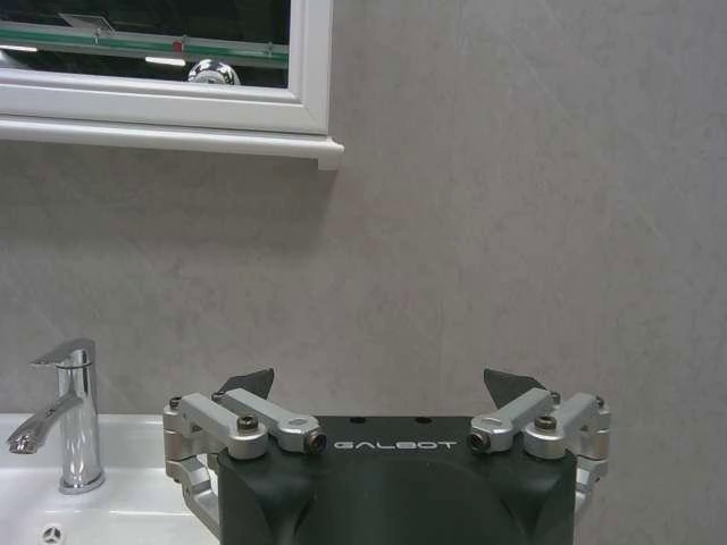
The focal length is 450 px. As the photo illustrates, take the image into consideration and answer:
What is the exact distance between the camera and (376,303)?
0.64 m

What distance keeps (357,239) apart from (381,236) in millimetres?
34

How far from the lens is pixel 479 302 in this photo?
2.128 feet

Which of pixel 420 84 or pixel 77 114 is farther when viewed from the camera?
pixel 420 84

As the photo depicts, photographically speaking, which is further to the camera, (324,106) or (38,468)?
(38,468)

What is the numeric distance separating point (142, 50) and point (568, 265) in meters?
0.64

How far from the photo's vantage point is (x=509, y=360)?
2.176 feet

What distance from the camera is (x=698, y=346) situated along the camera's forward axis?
671 millimetres

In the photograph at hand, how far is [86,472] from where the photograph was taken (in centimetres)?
55.8

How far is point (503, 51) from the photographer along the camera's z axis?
59.9 centimetres

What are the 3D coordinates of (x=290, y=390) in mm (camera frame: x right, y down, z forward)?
(-100, 171, 649)

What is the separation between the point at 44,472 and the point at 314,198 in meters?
0.51

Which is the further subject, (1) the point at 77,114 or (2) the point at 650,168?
(2) the point at 650,168

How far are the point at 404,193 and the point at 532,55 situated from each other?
255 mm

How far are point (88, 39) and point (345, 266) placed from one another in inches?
16.99

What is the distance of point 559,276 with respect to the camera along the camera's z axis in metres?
0.65

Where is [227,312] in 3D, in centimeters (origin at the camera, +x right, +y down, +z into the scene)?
(-18.5, 5.5, 62.8)

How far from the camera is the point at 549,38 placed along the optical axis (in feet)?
1.97

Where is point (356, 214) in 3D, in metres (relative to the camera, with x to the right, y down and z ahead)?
(-0.003, -0.084, 0.622)

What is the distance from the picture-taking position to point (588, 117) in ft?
2.02

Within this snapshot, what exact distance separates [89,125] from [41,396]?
39.0 centimetres
